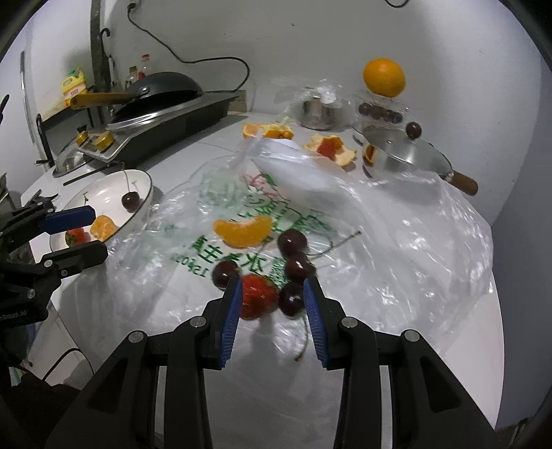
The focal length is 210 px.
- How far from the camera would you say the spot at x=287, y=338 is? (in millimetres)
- 150 millimetres
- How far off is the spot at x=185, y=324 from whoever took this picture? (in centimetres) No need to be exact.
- 7 centimetres
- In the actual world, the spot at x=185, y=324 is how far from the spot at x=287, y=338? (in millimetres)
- 103 millimetres
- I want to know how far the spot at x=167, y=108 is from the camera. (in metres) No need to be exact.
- 0.36 metres
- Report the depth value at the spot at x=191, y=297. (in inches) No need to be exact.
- 7 inches
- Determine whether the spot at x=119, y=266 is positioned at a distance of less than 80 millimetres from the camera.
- No
